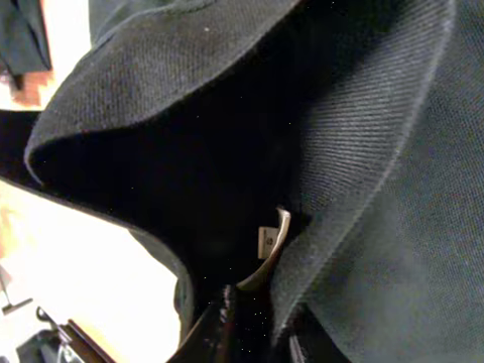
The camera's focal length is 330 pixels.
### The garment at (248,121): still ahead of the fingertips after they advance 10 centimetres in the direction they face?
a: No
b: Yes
a

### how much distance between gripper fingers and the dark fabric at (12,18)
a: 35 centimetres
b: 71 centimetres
a

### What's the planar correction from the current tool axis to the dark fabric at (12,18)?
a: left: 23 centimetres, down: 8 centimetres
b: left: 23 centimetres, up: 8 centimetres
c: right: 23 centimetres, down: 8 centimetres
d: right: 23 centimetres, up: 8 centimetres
b

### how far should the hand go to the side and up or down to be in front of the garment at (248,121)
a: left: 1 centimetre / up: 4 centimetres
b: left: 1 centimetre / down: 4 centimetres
a

